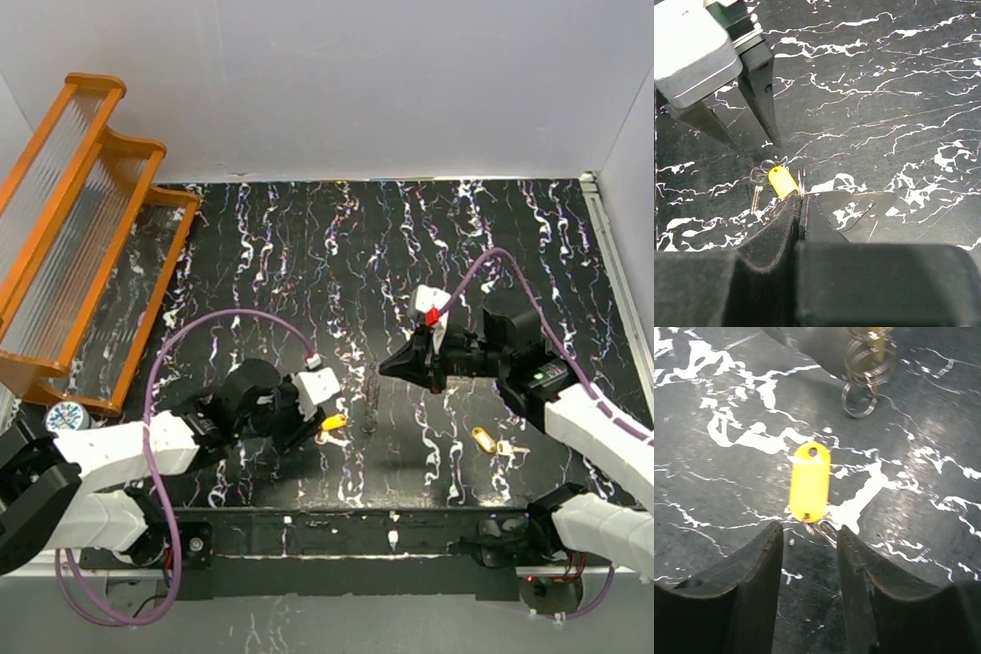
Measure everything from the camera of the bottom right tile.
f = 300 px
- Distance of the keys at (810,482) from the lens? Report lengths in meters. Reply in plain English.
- From the look of it, the keys at (810,482) are 0.178m from the camera.
